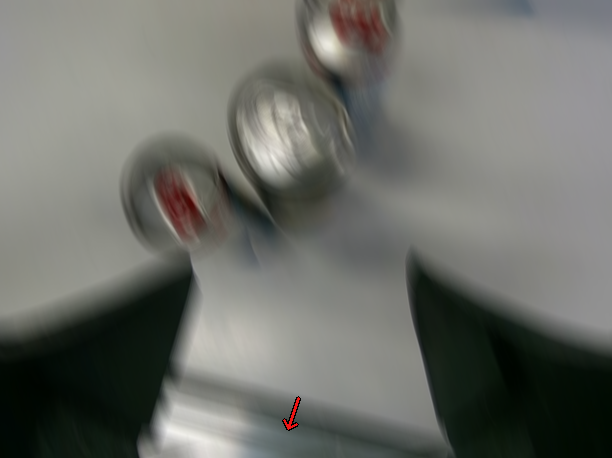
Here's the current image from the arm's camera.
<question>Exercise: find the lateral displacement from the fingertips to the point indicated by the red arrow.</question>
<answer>14 millimetres left</answer>
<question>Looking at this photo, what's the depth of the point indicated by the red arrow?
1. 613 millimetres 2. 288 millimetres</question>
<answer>2</answer>
